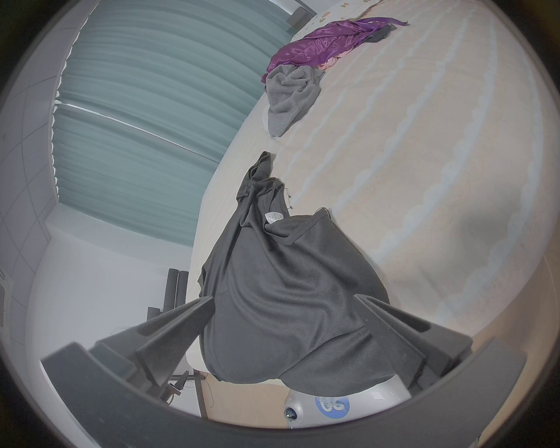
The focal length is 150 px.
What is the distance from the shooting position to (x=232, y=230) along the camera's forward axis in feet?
1.293

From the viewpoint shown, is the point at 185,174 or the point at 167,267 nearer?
the point at 185,174

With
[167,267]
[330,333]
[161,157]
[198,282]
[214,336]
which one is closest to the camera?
[330,333]

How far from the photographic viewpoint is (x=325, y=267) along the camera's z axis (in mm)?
159

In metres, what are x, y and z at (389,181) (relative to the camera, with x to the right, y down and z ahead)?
(0.116, -0.046, 0.136)

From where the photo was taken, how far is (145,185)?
1.448 metres

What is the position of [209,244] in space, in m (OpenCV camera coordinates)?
(-0.307, 0.087, 0.619)

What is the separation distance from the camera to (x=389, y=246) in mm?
121

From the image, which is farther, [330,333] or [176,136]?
[176,136]

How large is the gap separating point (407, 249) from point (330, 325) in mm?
104

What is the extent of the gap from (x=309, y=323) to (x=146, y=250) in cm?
271.8

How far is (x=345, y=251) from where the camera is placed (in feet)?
0.466

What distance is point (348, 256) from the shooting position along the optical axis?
138 millimetres

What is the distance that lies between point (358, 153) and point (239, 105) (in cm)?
154.1

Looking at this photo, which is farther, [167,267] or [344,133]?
[167,267]

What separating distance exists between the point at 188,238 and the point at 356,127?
2.670 meters

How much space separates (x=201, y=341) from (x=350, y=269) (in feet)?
1.774

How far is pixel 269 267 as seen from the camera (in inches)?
9.59

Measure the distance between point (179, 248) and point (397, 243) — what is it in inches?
111.76

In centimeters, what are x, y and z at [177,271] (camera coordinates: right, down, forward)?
(-161.1, 73.5, 204.0)

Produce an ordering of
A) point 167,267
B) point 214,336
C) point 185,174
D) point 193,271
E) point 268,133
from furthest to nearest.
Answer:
point 167,267
point 185,174
point 193,271
point 268,133
point 214,336

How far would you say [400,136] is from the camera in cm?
13.0

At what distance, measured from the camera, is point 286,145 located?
0.331 meters
